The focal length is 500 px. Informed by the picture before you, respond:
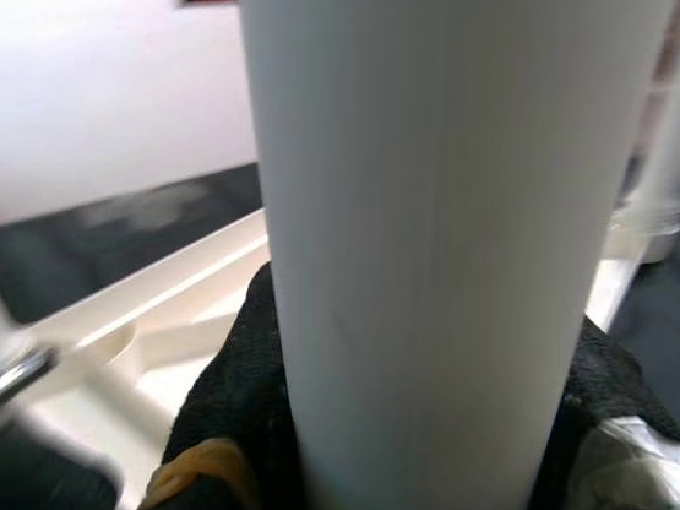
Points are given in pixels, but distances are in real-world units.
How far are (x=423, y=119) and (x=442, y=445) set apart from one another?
1.39 inches

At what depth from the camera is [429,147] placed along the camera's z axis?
51 millimetres

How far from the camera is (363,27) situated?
47 mm

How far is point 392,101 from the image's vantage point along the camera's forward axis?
0.163 ft

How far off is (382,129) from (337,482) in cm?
4.1

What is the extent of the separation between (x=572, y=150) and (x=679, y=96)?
1.347ft

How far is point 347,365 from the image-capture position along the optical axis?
0.181ft

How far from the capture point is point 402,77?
0.048 meters

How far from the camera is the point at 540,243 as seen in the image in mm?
57

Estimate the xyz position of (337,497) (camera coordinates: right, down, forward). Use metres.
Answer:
(0.000, 0.030, 0.060)

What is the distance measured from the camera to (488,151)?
51mm

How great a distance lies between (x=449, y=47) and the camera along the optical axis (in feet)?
0.152

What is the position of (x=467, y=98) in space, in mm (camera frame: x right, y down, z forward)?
(13, -15, 49)

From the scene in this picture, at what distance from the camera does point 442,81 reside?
0.048 meters

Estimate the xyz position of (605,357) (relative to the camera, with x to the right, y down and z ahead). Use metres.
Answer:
(0.034, 0.013, 0.063)

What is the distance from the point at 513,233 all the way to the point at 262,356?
33 mm

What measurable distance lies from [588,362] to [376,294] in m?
0.029

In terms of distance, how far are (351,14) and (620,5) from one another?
2.6cm
